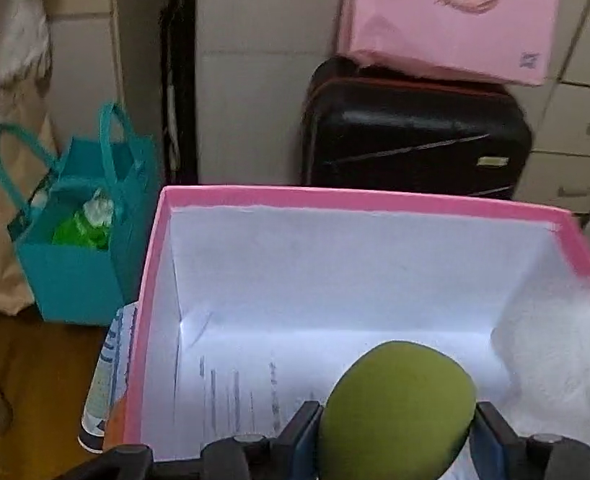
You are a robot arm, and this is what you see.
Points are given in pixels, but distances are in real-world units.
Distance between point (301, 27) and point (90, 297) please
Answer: 56.3 centimeters
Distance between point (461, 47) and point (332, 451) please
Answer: 75.1 centimeters
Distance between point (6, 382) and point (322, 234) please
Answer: 99.6 centimeters
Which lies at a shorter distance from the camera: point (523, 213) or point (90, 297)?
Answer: point (523, 213)
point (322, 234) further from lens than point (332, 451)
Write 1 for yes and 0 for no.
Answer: 1
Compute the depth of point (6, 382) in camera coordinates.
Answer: 98.3 centimeters
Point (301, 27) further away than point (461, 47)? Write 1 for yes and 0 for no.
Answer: 1
